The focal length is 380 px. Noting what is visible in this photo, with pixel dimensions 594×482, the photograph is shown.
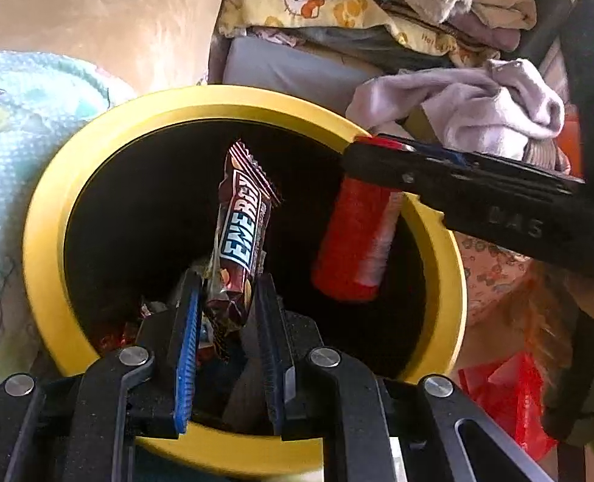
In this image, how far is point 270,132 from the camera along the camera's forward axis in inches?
11.67

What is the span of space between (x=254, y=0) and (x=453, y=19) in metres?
0.501

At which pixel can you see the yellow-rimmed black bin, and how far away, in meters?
(44, 231), 0.157 meters

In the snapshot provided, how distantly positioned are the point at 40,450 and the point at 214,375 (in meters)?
0.303

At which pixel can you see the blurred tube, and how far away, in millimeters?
(356, 243), 182 millimeters

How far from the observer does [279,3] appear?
0.751 metres

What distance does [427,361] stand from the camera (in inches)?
7.64

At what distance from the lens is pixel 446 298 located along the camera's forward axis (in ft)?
0.731

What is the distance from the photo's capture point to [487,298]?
2.325ft

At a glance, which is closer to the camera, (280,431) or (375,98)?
(280,431)

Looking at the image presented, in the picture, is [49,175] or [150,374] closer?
[150,374]

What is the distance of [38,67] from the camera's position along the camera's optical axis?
0.261 meters

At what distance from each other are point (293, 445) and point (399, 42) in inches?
36.33

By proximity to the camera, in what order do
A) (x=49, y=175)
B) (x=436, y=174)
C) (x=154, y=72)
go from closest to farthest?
(x=436, y=174)
(x=49, y=175)
(x=154, y=72)

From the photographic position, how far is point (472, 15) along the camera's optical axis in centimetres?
73.0

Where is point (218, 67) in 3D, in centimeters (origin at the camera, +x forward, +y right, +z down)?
(85.9, -18.9, -43.9)

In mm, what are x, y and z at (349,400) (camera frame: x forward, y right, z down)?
(69, 11, 32)

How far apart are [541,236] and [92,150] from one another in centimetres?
23.7

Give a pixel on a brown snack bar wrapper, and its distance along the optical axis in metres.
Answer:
(241,231), 0.126 metres

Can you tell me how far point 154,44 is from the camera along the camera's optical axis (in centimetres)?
40.8
